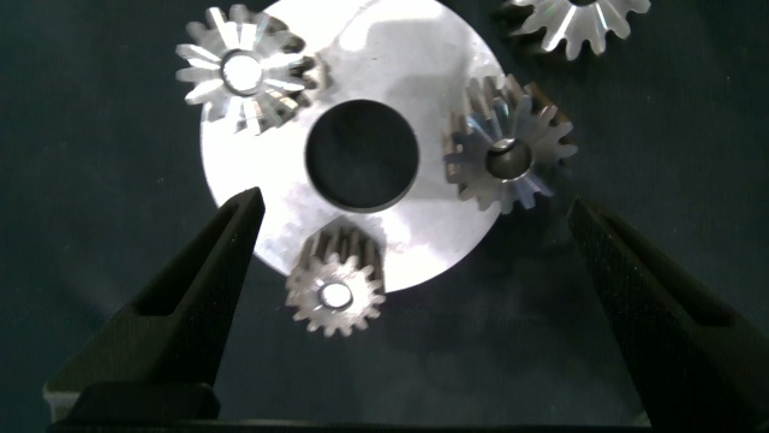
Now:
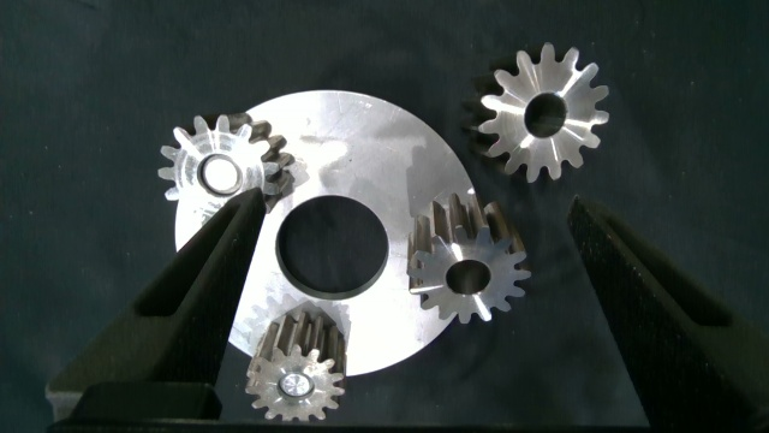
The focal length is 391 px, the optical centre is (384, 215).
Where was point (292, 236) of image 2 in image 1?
[319, 150]
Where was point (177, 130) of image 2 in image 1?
[190, 25]
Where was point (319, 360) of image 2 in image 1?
[356, 267]
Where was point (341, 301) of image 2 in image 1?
[375, 214]
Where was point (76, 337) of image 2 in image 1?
[121, 267]
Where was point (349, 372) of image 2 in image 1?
[387, 284]
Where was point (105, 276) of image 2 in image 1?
[140, 204]
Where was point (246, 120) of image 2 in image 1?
[262, 16]
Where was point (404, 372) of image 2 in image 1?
[442, 287]
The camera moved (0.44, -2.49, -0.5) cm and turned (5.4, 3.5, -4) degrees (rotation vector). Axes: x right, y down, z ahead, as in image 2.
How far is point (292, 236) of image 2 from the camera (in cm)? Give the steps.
In image 1: (319, 150)
Lens distortion: small
Corrected for the turn = (319, 150) rotated by (-5.4, -3.5, 4) degrees = (299, 182)
Disparity in y = 182 - 236 = -54 px
Pixels from centre = 182 - 215 = -33 px
Depth = (focal length · move down - pixels from centre · move ahead) / disparity = (391 · (-2.49) - (-33) · (-0.5)) / (-54) = (-973.59 - 16.5) / (-54) = -990.09 / (-54) = 18.3 cm
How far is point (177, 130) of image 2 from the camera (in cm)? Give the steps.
In image 1: (190, 25)
Lens distortion: small
Corrected for the turn = (190, 25) rotated by (-5.4, -3.5, 4) degrees = (181, 50)
Disparity in y = 50 - 130 = -80 px
Pixels from centre = 50 - 215 = -165 px
Depth = (focal length · move down - pixels from centre · move ahead) / disparity = (391 · (-2.49) - (-165) · (-0.5)) / (-80) = (-973.59 - 82.5) / (-80) = -1056.09 / (-80) = 13.2 cm
